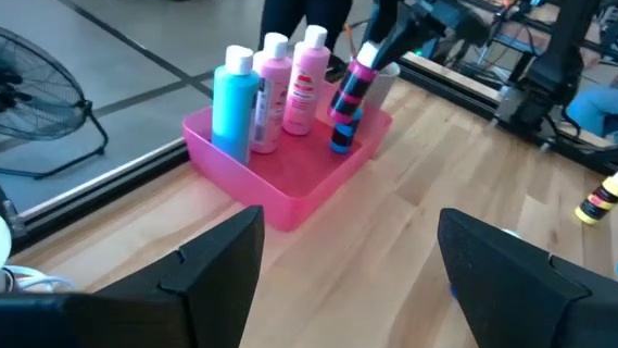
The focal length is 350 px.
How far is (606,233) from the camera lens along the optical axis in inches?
20.82

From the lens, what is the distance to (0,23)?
2310mm

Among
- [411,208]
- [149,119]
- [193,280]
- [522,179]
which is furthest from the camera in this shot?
[149,119]

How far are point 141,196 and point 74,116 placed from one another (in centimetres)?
121.1

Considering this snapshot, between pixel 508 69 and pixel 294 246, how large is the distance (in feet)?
10.228

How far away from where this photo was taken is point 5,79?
125.4cm

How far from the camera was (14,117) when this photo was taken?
53.32 inches

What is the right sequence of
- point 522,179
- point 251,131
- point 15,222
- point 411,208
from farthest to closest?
1. point 522,179
2. point 411,208
3. point 251,131
4. point 15,222

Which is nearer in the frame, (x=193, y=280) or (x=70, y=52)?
(x=193, y=280)

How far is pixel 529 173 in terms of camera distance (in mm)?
612

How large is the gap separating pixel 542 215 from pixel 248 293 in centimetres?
57.9

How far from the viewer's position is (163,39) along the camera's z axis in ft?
8.579

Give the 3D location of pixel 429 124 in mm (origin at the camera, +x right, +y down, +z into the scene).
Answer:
(234, -96, 671)

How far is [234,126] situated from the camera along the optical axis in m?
0.406

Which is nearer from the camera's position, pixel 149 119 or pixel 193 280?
pixel 193 280

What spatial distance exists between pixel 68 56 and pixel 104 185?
7.572ft

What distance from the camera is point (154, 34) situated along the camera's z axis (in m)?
2.647

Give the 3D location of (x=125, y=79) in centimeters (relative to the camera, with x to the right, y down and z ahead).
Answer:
(-109.8, -56.3, 212.2)

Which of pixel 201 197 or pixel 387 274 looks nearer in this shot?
pixel 387 274

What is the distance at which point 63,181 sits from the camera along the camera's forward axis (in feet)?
4.802

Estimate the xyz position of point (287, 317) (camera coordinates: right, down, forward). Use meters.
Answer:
(-0.020, 0.137, 0.340)

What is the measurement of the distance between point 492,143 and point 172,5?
325.0 centimetres

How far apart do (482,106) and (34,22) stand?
2929 mm
